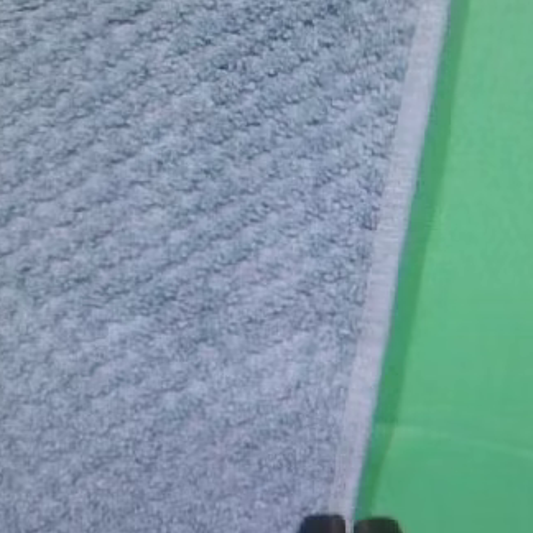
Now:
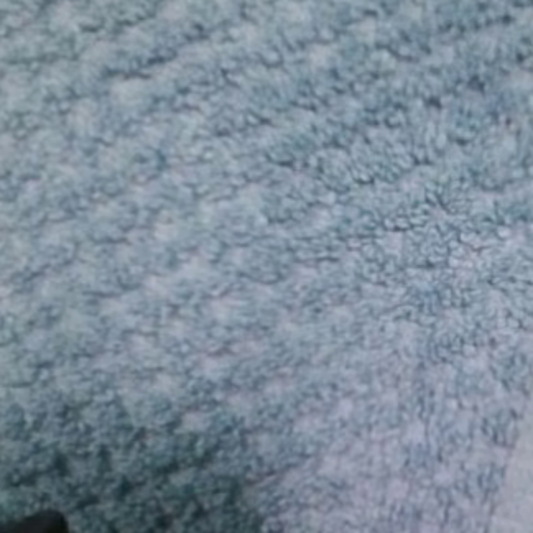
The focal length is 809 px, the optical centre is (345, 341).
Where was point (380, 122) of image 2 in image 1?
[277, 36]
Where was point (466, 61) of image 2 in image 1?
out of view
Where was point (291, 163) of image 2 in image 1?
[226, 65]
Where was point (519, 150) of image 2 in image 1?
[360, 46]
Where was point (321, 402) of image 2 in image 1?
[257, 210]
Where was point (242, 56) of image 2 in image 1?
[191, 3]
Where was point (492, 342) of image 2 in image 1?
[356, 163]
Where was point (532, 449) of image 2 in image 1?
[386, 225]
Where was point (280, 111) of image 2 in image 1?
[216, 34]
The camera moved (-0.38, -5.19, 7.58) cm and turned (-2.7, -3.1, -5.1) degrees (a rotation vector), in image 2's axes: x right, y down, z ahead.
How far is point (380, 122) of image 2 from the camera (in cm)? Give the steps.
Same point in image 1: (277, 36)
Lens distortion: small
Corrected for the turn = (277, 36) rotated by (2.7, 3.1, 5.1) degrees = (350, -11)
Disparity in y = -11 - 122 = -133 px
Pixels from centre = -11 - 341 = -352 px
Depth = (focal length * move down - pixels from centre * move ahead) / disparity = (809 * (-5.19) - (-352) * 7.58) / (-133) = (-4198.71 - (-2668.16)) / (-133) = -1530.55 / (-133) = 11.5 cm
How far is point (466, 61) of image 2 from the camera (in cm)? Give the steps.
Same point in image 1: out of view, so can't triangulate
Estimated depth: about 11.5 cm
